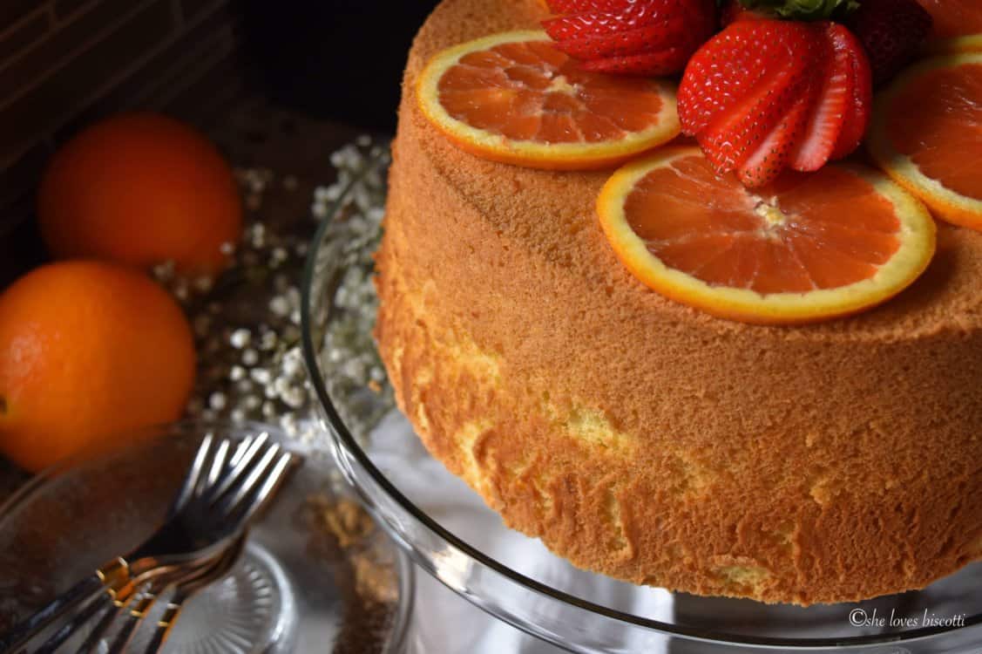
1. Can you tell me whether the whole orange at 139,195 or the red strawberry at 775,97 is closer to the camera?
The red strawberry is nearer the lens.
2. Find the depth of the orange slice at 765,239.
Somewhere near 40.0 centimetres.
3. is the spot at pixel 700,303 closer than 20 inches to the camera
Yep
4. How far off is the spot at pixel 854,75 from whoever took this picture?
40.8 centimetres or so.
